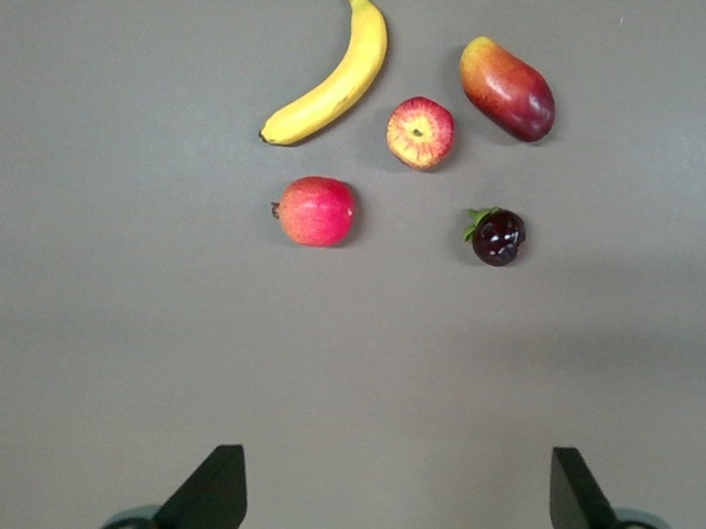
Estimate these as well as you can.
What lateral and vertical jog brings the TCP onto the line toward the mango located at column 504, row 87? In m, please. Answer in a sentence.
Correction is 0.083 m to the right and 0.220 m up.
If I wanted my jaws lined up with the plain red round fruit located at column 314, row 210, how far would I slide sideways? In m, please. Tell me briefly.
Around 0.109 m to the left.
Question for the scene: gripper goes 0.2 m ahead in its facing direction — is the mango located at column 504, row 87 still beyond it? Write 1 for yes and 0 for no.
1
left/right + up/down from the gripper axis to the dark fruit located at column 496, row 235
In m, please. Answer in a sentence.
To center the dark fruit located at column 496, row 235 on the tool axis, the gripper moves 0.079 m to the right and 0.073 m up.
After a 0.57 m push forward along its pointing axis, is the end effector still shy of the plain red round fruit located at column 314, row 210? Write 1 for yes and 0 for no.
0
